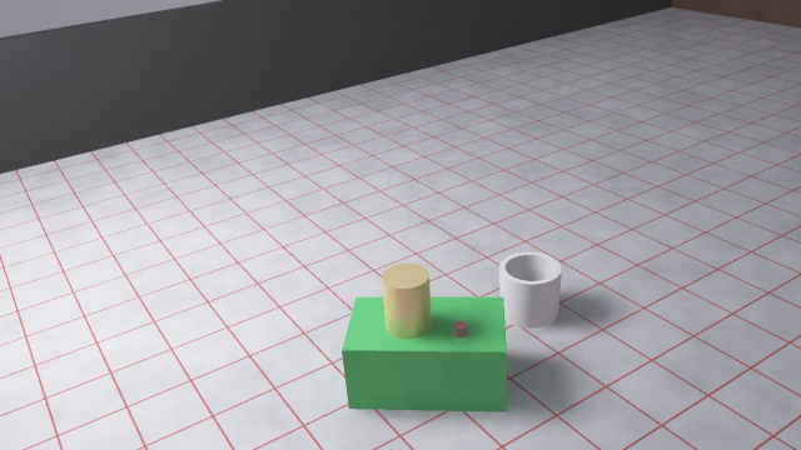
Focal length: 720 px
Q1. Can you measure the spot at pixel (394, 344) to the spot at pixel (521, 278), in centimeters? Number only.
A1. 17.0

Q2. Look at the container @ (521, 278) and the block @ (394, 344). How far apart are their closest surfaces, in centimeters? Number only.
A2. 3.7

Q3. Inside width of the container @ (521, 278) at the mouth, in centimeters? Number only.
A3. 4.2

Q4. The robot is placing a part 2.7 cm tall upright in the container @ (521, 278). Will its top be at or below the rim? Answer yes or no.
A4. Yes.

